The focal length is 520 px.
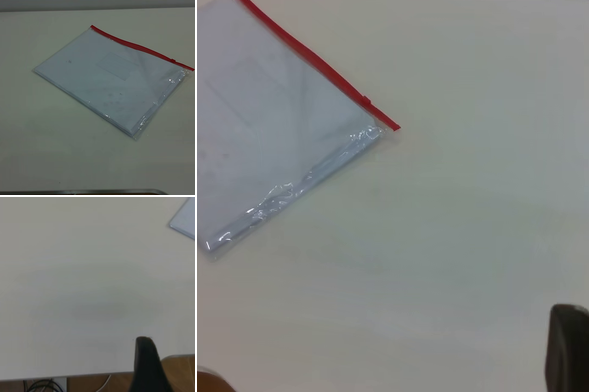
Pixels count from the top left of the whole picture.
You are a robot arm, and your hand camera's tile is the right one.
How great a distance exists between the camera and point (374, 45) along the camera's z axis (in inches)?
25.02

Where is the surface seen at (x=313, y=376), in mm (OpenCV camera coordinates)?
(-67, 152, 440)

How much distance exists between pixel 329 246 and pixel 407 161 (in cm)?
12.6

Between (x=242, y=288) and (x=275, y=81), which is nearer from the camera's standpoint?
(x=242, y=288)

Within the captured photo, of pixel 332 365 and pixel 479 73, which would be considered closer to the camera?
pixel 332 365

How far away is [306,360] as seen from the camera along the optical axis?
1.464 ft

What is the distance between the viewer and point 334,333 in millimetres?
458

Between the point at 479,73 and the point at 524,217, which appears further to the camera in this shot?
the point at 479,73

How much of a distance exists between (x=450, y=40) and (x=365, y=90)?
13.3cm

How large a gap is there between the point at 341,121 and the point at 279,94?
80mm

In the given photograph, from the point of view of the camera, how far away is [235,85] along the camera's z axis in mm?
597

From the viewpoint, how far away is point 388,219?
0.516 meters

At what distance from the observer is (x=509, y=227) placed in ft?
1.684

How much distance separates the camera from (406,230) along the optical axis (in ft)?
1.674

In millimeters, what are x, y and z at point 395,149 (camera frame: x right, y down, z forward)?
(3, -51, 559)

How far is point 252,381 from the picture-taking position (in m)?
0.437

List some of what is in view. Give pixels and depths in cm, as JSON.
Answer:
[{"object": "bag", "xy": [260, 135], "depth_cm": 56.3}]

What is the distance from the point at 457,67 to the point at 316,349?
363mm
